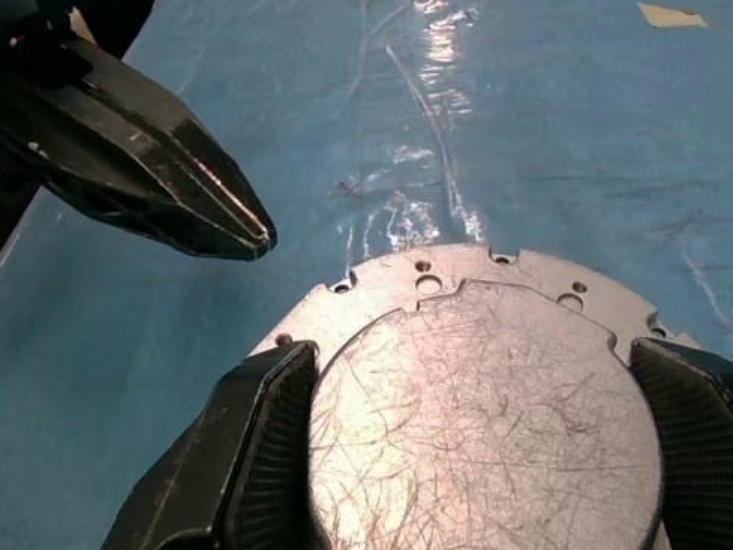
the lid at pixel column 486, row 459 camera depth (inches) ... 3
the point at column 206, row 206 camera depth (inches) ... 5
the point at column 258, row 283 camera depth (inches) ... 7
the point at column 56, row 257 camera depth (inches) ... 8
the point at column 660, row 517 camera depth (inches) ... 3
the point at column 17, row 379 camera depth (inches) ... 7
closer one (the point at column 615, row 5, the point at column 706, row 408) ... point at column 706, row 408
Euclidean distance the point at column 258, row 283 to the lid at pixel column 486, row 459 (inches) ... 5
